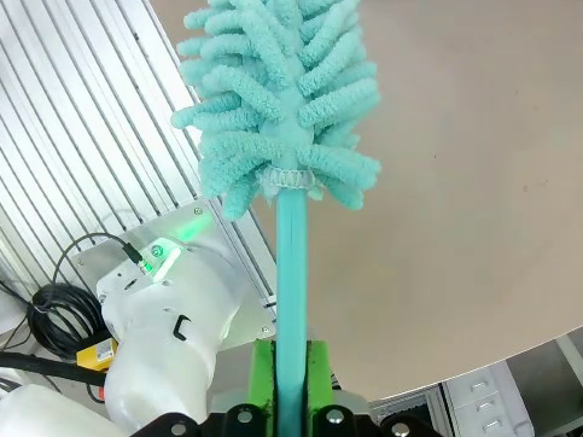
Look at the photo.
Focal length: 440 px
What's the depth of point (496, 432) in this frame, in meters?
1.252 m
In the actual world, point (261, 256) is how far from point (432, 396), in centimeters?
123.9 cm
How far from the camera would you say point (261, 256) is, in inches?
23.3 in
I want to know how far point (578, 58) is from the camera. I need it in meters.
0.341 m
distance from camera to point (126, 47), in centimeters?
48.2 cm
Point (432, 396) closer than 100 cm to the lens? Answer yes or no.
no
